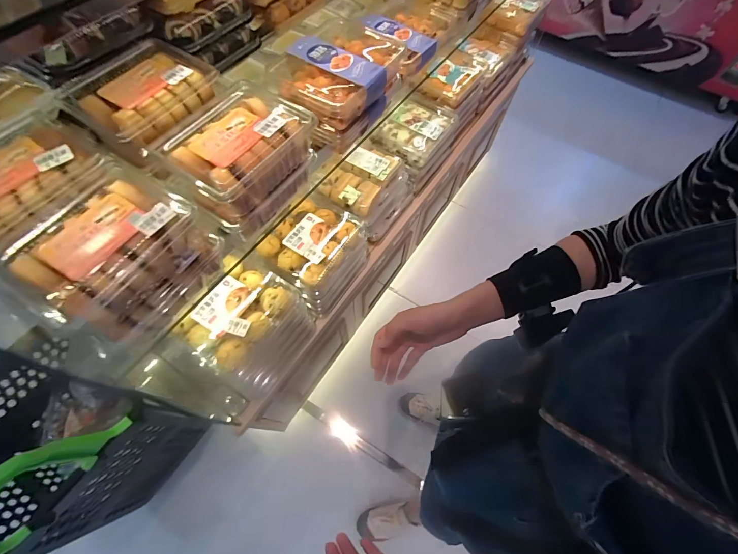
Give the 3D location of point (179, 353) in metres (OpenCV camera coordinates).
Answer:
(-0.430, 0.173, 0.777)

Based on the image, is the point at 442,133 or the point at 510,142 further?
the point at 510,142

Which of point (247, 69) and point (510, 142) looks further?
point (510, 142)

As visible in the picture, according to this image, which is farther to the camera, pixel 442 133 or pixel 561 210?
pixel 561 210

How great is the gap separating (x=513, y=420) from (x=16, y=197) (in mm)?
660

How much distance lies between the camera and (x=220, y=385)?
0.79 metres

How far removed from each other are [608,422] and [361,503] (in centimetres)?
115.8

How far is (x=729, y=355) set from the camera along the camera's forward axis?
18.1cm

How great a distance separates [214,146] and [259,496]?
137.3 centimetres

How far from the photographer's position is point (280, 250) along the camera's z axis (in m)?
0.78

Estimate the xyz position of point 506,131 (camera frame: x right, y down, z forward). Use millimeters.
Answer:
(831, -875, 2006)

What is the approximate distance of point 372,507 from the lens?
1159 millimetres

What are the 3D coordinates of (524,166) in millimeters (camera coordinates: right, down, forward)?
(939, -665, 2005)

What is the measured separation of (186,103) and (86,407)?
1133mm

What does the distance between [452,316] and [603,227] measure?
216mm

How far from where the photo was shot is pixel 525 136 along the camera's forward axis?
204.3 centimetres

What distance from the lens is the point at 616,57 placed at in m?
2.10

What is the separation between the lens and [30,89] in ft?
1.71

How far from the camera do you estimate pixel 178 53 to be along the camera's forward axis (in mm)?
554

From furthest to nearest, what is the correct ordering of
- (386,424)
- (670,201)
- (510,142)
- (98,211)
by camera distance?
(510,142) > (386,424) > (98,211) > (670,201)

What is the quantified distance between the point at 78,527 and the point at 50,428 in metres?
0.40

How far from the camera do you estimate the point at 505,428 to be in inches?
16.71

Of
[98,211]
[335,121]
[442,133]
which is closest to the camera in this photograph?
[98,211]
